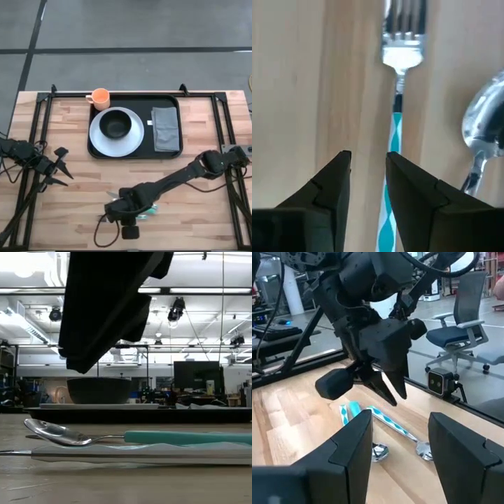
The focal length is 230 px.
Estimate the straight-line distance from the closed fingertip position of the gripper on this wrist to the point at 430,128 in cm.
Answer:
6.2

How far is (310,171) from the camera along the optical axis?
0.555 ft

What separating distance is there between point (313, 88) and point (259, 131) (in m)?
0.06

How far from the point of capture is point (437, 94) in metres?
0.15

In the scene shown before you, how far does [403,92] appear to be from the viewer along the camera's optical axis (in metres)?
0.16

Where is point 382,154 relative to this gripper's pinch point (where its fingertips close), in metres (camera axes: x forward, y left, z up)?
(0.052, -0.005, -0.002)

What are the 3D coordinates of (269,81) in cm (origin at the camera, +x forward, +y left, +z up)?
(16.7, 8.3, 3.4)

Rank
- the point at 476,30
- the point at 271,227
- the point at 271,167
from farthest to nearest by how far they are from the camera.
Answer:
1. the point at 271,167
2. the point at 476,30
3. the point at 271,227

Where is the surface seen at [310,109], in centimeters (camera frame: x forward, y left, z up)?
(16.5, 5.0, 1.2)

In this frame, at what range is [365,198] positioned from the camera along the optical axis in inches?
6.52

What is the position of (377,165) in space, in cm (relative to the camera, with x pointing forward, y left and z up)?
(16.3, 0.1, -2.8)

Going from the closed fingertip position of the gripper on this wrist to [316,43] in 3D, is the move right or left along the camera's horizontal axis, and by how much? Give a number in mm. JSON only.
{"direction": "left", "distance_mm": 43}

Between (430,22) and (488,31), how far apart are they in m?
0.04

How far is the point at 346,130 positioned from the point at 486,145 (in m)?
0.09

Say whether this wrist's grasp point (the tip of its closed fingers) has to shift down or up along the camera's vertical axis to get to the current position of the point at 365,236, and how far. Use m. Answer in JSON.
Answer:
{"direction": "down", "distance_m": 0.063}

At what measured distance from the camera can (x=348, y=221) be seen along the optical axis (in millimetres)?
169

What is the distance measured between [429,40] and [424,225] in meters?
0.12

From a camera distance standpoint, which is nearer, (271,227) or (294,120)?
(271,227)

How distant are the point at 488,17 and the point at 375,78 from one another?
78mm

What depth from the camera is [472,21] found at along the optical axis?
14.8cm

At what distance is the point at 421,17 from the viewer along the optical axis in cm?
15.0

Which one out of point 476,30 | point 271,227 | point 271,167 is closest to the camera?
point 271,227

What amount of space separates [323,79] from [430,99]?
0.249 ft

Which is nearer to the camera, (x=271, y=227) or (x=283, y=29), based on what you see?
(x=271, y=227)

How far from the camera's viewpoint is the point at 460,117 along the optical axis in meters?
0.15

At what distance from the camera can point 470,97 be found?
0.15 metres

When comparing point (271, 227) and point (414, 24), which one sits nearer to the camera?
point (271, 227)
